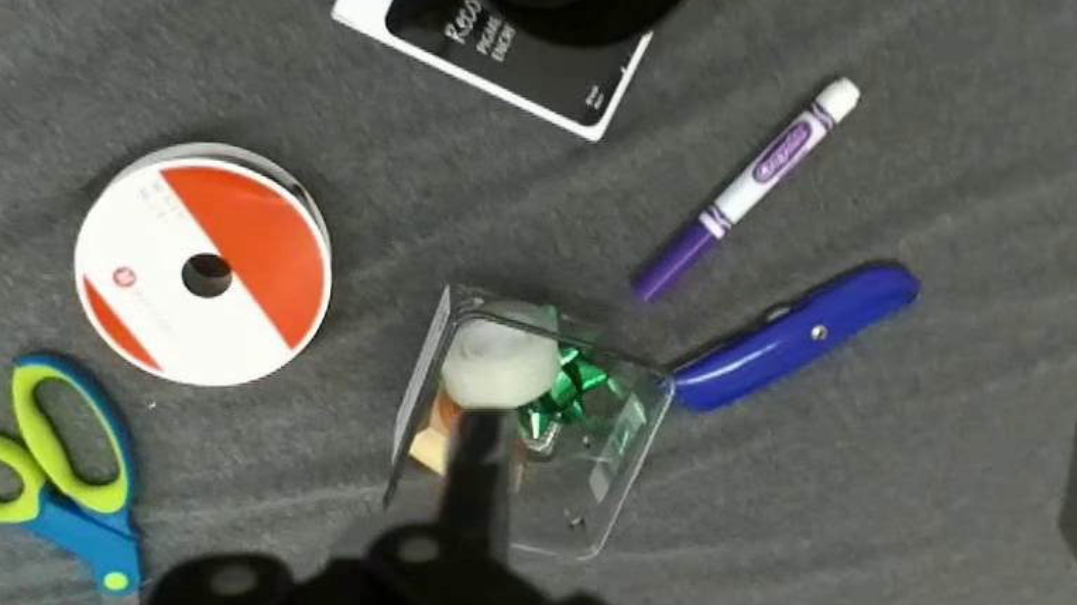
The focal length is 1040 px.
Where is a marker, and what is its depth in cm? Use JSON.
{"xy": [837, 99], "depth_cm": 47.8}
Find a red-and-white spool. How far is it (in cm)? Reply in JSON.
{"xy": [203, 247], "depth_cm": 42.5}
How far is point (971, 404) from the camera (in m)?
0.59
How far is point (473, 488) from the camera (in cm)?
13.0
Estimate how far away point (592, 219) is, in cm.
48.7
